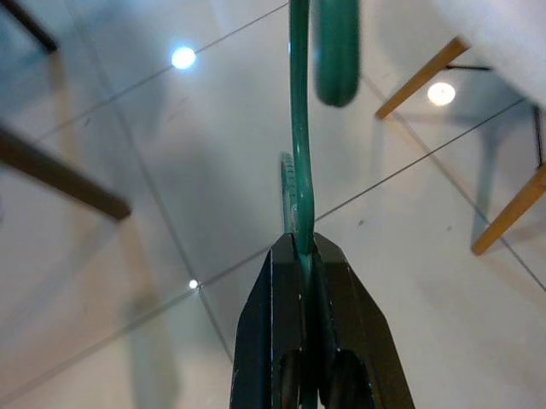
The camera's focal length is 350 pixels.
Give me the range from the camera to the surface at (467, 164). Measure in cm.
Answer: 77.0
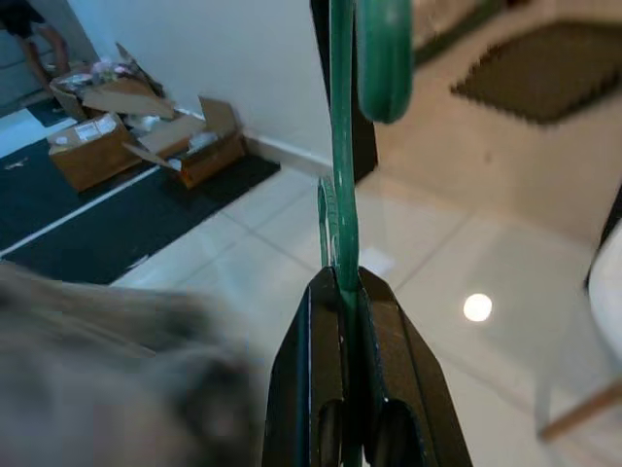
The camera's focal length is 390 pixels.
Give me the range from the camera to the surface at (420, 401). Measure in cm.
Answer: 6.5
